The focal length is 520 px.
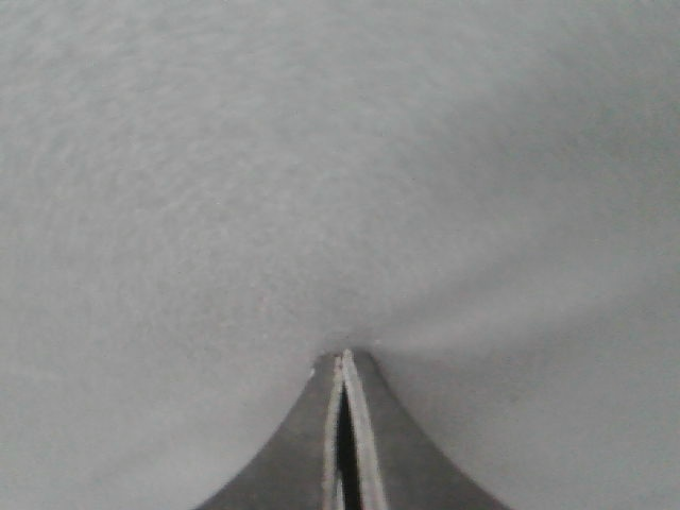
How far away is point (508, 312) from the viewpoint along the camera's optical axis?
0.345 feet

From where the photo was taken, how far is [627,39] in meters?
0.075

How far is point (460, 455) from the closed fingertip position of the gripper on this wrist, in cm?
4.1

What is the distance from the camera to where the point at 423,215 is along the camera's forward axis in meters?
0.093

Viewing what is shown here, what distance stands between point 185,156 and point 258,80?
0.060 feet

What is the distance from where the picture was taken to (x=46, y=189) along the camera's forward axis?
0.089 metres

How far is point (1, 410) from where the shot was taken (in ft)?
0.398

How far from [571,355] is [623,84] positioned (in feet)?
0.192

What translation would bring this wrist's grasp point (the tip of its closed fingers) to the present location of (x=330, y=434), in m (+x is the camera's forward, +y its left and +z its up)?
(-0.036, 0.003, 0.002)

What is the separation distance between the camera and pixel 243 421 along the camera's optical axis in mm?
126

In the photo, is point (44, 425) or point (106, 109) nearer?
point (106, 109)

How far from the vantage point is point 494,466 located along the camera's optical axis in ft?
0.455

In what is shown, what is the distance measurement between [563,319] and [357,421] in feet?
0.159

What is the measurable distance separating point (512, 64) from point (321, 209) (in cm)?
3.9

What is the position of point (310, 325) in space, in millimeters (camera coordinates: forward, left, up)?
(108, 7, -17)

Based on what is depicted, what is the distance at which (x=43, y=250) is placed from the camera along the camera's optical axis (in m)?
0.096

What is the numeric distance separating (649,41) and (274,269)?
0.071m

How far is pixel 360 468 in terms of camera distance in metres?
0.072

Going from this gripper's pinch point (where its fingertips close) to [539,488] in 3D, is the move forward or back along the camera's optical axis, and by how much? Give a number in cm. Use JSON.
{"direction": "forward", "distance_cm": 2.8}

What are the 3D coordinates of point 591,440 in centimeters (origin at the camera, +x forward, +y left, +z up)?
(13.1, -6.2, -4.9)

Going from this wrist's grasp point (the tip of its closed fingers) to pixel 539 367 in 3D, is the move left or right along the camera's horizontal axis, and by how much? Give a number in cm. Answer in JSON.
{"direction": "right", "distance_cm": 4.2}

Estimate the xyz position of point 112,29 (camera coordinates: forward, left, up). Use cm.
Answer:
(7.5, 3.3, 3.1)

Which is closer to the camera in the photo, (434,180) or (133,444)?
(434,180)

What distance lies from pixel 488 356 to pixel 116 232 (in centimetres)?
7.9

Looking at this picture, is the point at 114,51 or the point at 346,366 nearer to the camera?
the point at 114,51
